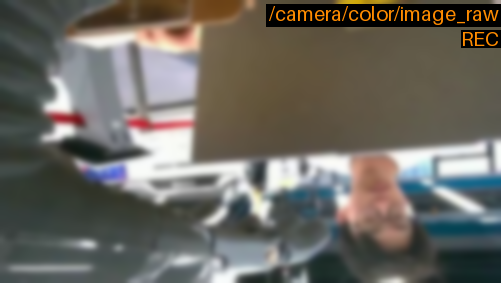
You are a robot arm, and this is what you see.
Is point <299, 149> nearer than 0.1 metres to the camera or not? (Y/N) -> N
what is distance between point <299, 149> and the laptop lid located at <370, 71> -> Around 0.091 metres
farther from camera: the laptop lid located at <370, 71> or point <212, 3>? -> The laptop lid located at <370, 71>
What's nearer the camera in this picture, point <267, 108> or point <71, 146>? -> Point <267, 108>
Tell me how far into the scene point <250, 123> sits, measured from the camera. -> Around 0.267 metres
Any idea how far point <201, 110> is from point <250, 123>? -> Around 0.055 metres
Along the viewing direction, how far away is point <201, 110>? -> Around 0.289 metres
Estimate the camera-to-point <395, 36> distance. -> Around 0.252 metres
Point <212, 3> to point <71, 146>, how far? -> Around 1.330 metres
